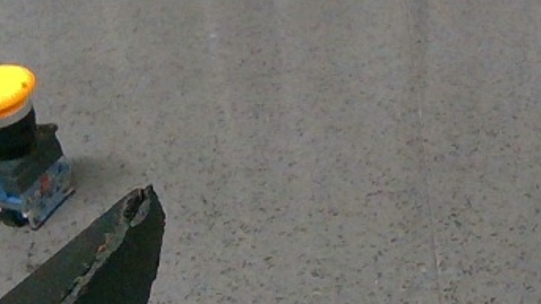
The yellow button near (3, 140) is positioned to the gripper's left.
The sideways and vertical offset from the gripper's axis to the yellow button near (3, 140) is 0.17 meters to the left and 0.11 meters down.
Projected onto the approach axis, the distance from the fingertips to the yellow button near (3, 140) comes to 0.16 meters.
